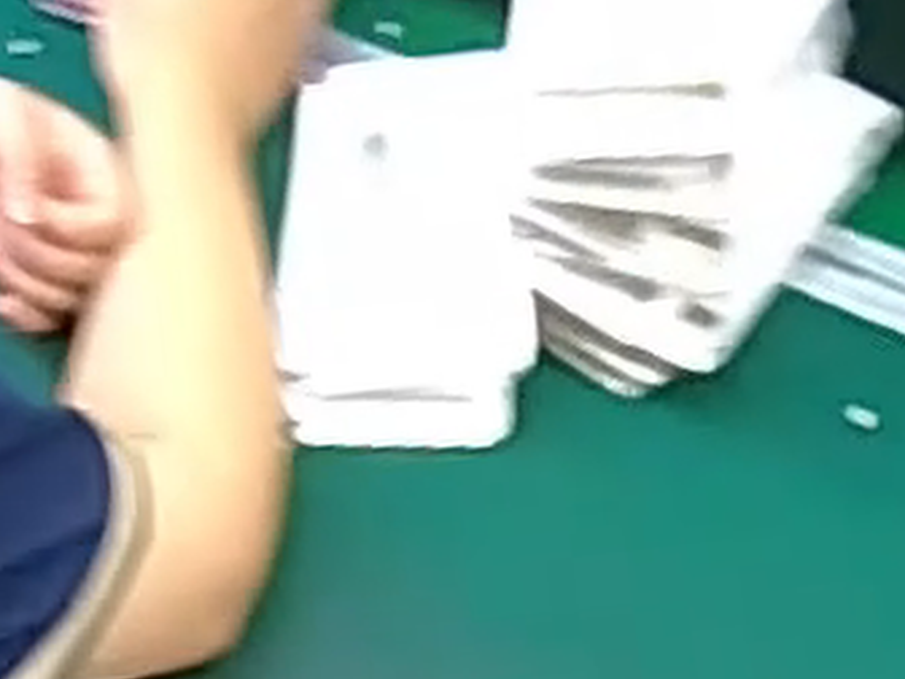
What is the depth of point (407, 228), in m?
0.813
